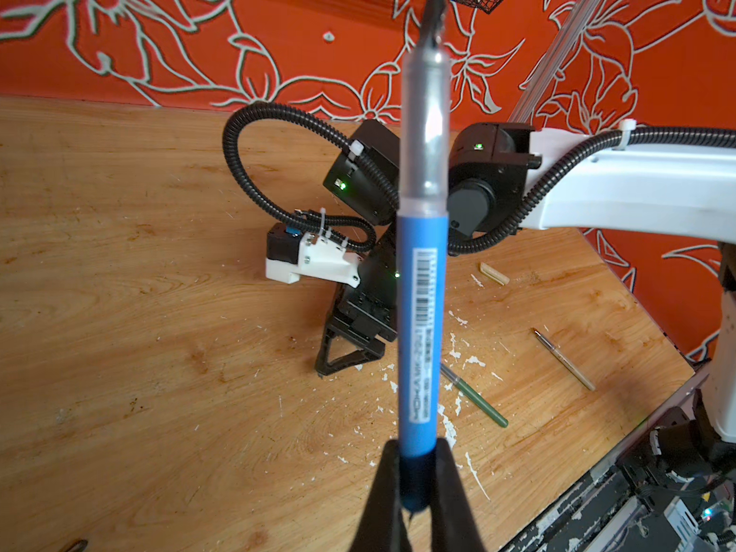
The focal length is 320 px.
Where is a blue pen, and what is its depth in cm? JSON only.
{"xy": [423, 222], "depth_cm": 6.8}
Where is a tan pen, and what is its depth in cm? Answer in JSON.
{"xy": [546, 342], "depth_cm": 52.4}
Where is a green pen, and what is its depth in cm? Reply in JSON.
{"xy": [451, 376], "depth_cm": 42.6}
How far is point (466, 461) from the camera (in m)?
0.376
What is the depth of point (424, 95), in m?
0.064
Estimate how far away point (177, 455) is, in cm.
29.0
